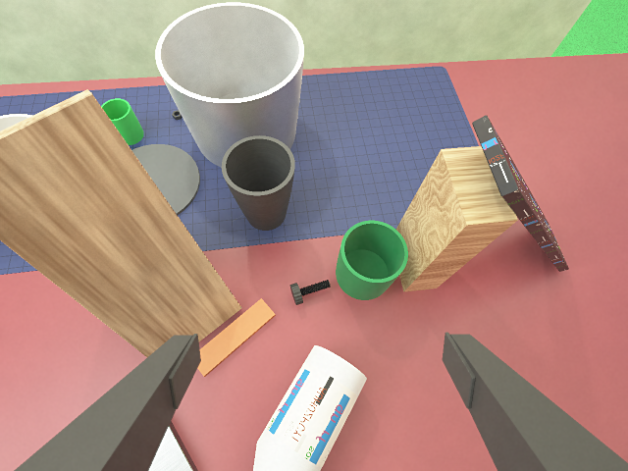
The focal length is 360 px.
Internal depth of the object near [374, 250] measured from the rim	5.4 cm
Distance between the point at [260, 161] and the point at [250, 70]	14.1 cm
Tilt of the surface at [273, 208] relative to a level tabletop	83 degrees
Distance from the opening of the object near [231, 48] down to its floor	9.8 cm
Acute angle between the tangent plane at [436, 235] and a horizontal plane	90 degrees
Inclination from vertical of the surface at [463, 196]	89 degrees
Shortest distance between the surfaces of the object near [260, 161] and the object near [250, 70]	1.8 cm
